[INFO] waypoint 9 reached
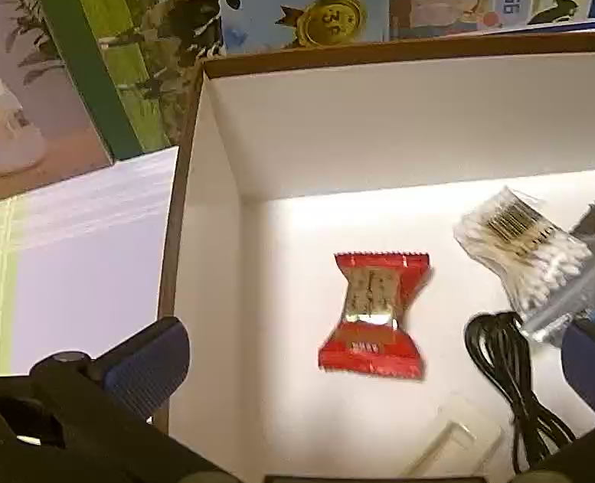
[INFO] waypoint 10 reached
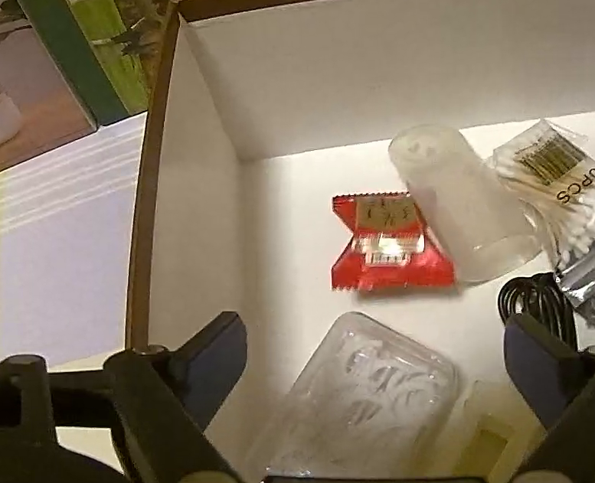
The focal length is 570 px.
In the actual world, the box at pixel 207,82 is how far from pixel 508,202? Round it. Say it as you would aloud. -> fifteen centimetres
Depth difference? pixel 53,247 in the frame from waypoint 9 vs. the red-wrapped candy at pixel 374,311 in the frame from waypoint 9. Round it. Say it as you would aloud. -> eight centimetres
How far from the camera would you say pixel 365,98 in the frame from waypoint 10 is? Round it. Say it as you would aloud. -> twenty-seven centimetres
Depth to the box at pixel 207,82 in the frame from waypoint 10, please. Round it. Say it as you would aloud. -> twenty-six centimetres
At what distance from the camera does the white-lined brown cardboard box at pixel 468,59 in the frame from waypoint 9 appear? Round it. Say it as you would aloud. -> twenty-six centimetres
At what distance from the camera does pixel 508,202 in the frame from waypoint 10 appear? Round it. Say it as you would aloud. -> twenty-five centimetres
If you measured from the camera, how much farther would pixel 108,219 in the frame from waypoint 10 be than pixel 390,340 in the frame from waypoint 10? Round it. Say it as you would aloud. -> eight centimetres
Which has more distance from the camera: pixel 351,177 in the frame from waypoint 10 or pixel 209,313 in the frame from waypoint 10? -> pixel 351,177 in the frame from waypoint 10
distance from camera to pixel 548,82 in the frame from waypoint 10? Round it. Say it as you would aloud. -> twenty-six centimetres
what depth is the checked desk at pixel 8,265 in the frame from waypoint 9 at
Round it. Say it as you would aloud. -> thirty-five centimetres
